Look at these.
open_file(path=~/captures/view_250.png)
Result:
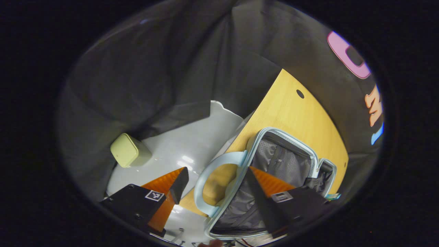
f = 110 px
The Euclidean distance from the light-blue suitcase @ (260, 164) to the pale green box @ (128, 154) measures 72.3 centimetres.
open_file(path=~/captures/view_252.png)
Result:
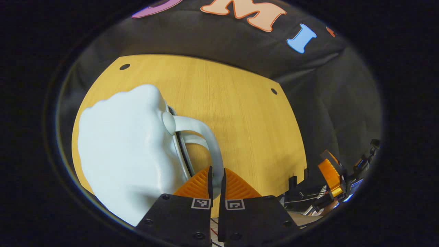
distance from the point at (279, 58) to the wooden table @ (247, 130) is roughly 52.2 centimetres
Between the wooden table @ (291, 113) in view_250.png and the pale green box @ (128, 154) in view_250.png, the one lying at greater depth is the pale green box.
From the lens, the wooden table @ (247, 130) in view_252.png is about 36.8 centimetres away.
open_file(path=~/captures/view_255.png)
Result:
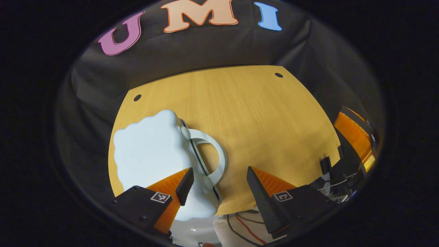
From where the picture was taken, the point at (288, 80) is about 49.1 centimetres away.
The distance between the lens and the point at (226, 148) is 31.4 centimetres.
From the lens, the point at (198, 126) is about 35.3 centimetres away.
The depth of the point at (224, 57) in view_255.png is 47.9 centimetres.
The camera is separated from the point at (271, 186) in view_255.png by 8.5 centimetres.
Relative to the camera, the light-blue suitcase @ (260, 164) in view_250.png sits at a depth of 22.0 centimetres.
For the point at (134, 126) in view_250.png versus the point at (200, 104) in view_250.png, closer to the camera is the point at (134, 126) in view_250.png.
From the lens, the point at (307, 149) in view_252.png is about 52.4 centimetres away.
